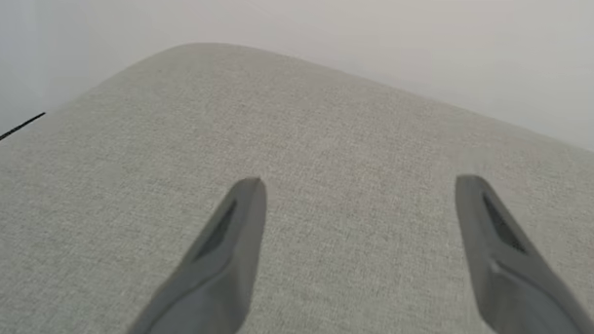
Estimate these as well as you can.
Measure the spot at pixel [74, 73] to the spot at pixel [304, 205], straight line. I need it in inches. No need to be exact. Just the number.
26
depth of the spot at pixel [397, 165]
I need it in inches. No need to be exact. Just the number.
14
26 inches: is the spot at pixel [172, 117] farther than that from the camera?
no
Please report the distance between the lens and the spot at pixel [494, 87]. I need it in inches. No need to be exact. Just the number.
24
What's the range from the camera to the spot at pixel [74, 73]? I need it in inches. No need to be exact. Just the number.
33
